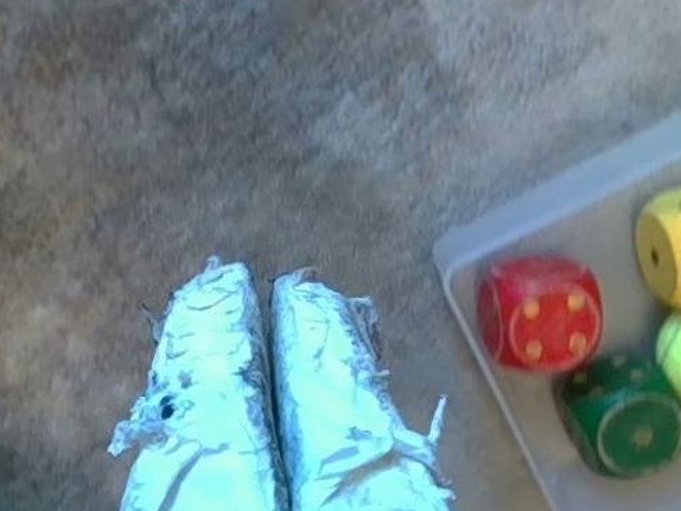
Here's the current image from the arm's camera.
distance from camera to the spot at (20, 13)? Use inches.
17 inches.
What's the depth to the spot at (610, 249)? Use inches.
19 inches.
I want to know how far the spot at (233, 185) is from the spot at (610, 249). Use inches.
8 inches.
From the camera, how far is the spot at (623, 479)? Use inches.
19 inches.
